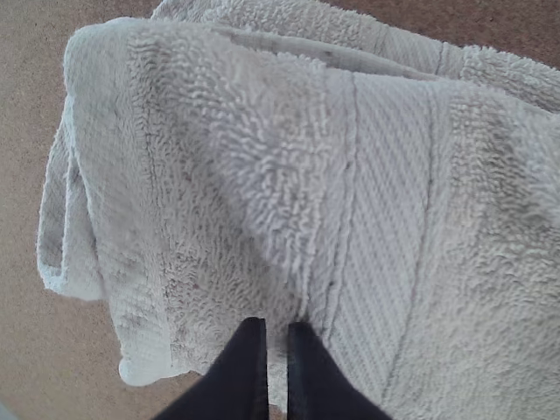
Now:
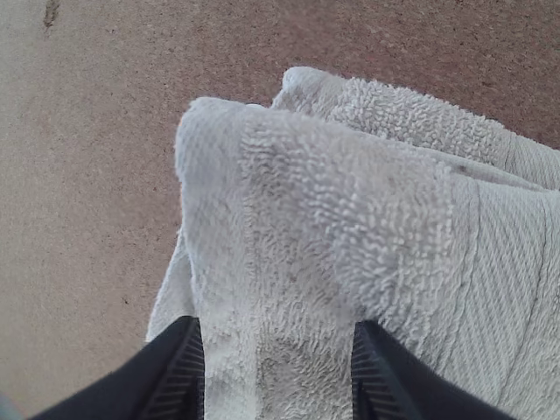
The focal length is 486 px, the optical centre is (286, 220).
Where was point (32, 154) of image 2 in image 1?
out of view
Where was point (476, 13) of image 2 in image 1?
out of view
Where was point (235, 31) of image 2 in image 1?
out of view
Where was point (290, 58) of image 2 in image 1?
out of view
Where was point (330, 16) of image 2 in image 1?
out of view
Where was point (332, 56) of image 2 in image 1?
out of view
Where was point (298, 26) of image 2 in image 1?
out of view
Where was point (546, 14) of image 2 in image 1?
out of view
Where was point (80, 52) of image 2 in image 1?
out of view
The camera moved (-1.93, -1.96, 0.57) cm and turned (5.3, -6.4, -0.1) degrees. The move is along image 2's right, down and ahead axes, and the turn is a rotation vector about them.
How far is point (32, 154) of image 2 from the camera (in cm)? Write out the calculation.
Match in image 1: out of view, so can't triangulate
Depth ≈ 21.0 cm
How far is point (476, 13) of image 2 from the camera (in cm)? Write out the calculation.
Match in image 1: out of view, so can't triangulate
Depth ≈ 12.4 cm
